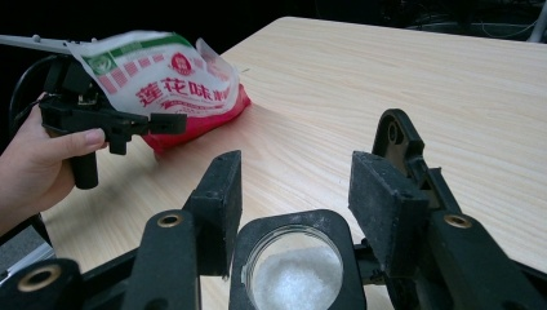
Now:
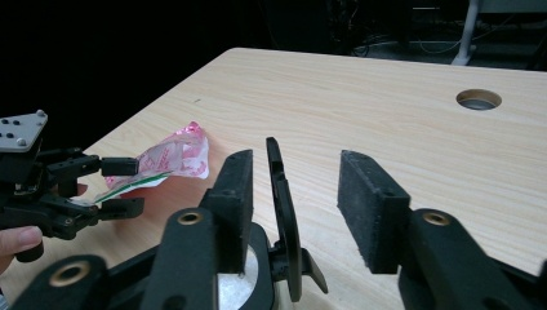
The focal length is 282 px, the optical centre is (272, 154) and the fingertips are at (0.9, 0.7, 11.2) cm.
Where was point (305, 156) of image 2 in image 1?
[368, 139]
